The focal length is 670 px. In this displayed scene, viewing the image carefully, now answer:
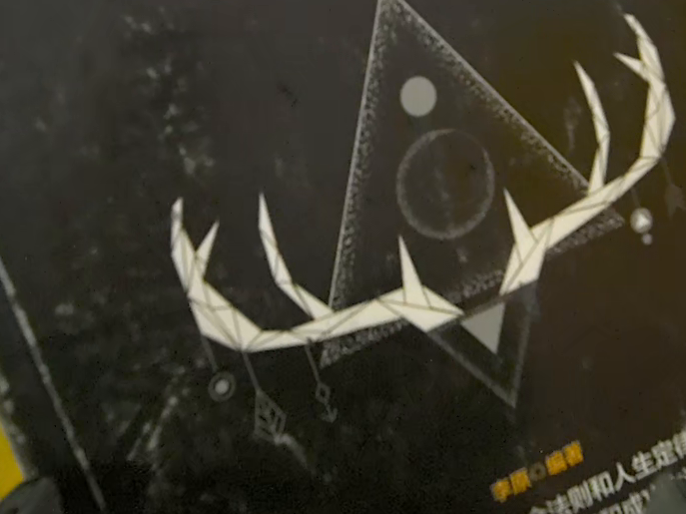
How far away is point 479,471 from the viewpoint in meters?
0.118

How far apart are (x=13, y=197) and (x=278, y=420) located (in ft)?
0.163

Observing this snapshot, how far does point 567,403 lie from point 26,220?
90 mm

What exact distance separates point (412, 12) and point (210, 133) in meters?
0.036

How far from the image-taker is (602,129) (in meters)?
0.110

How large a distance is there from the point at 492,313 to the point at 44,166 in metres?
0.072

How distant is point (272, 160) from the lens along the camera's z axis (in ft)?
0.330

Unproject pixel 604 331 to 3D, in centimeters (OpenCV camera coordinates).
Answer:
(4.4, 1.1, 11.8)

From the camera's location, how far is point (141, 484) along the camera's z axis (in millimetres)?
106

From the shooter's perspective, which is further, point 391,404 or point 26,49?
point 391,404

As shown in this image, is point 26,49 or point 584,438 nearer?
point 26,49

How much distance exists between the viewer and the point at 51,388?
0.100 meters

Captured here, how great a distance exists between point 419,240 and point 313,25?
0.117ft

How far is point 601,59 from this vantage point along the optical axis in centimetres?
10.8

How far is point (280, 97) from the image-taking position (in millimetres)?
99

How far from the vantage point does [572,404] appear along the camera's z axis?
0.119 meters

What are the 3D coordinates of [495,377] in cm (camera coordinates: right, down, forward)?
(2.5, 1.8, 11.5)

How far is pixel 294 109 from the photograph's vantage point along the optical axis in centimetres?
10.0

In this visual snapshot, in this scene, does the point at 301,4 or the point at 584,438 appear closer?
the point at 301,4

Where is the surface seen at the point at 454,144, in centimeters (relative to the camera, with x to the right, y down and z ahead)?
(1.8, -1.7, 10.6)

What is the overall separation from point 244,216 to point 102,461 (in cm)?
3.9
